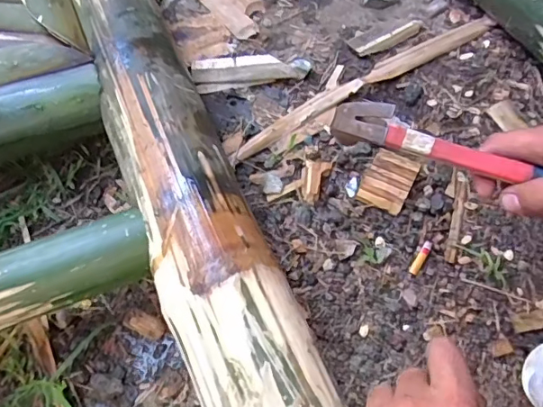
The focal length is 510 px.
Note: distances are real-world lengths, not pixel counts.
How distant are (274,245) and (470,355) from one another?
0.733 ft

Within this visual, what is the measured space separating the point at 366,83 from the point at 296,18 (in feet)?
0.46

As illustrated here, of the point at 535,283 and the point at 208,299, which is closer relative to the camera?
the point at 208,299

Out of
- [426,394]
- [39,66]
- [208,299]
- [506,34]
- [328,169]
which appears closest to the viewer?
[426,394]

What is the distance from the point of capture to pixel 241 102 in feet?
2.06

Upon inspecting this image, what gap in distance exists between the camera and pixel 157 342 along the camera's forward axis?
51.0 cm

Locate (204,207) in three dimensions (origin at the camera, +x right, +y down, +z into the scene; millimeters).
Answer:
(-55, 3, 425)

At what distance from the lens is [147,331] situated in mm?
512

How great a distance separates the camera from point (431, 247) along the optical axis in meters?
0.55

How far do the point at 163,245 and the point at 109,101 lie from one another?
16.5 centimetres

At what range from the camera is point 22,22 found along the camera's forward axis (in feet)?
1.76

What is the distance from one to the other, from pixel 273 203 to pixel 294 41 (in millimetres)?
230

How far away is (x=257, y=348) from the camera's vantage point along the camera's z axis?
0.38 meters

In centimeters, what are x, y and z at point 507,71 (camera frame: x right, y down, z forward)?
(29.9, -16.7, 66.1)

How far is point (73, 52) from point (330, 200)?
31.1cm

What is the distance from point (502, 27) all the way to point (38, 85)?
0.55m

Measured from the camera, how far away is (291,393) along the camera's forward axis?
1.187ft

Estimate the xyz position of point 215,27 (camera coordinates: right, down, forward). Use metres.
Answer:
(-0.071, -0.222, 0.647)

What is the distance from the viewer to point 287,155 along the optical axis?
1.955 ft

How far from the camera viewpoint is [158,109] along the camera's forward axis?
1.539ft

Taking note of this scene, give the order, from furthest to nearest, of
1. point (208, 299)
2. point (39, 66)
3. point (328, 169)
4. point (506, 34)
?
point (506, 34) > point (328, 169) > point (39, 66) > point (208, 299)

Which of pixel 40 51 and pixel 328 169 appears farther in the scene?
pixel 328 169
